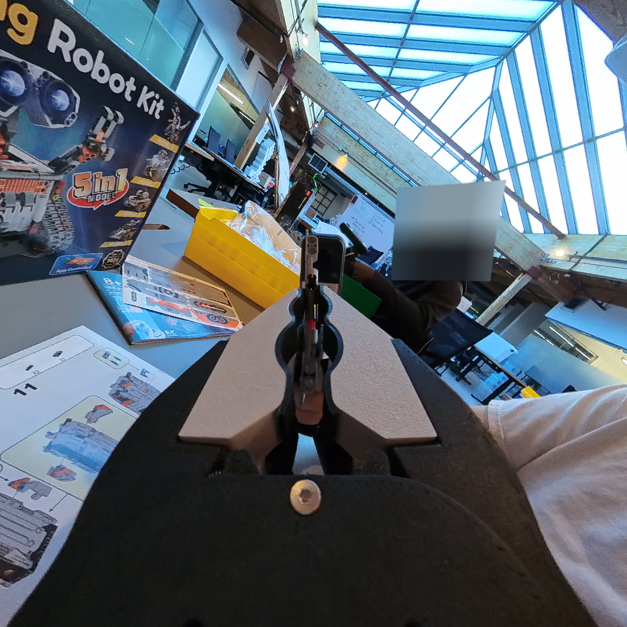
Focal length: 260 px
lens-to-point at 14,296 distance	235 mm.
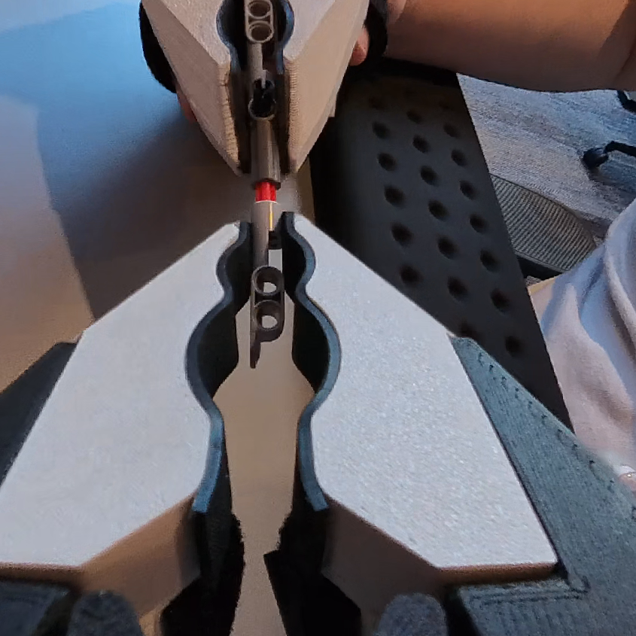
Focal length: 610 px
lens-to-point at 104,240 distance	213 mm.
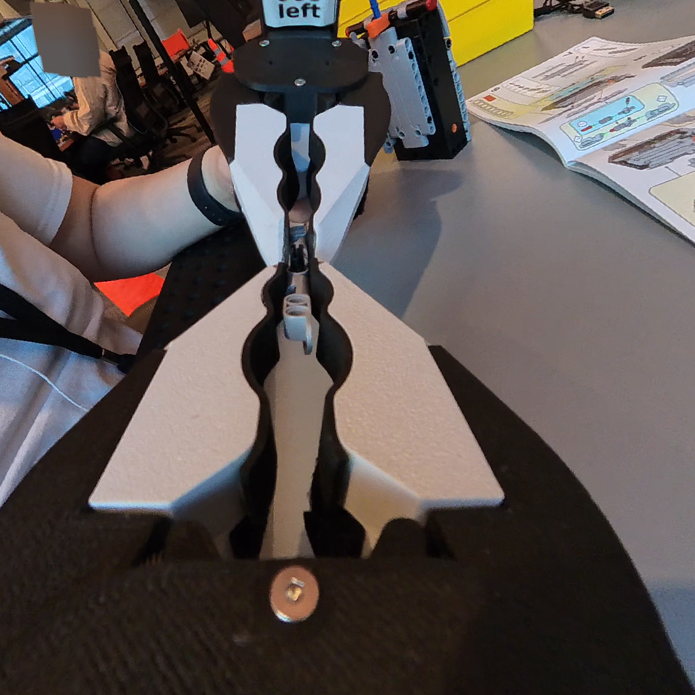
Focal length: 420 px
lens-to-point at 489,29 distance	448 mm.
